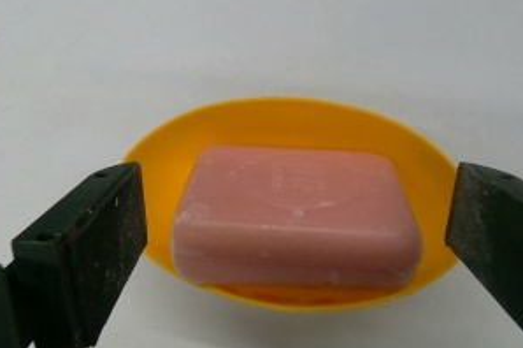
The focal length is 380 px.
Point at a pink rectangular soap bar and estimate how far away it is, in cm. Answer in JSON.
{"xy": [297, 215], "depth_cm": 11.3}
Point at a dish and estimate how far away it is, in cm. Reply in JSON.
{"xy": [290, 134], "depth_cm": 15.1}
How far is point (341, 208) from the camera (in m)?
0.116
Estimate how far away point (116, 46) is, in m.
0.235
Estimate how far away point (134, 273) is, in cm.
18.6
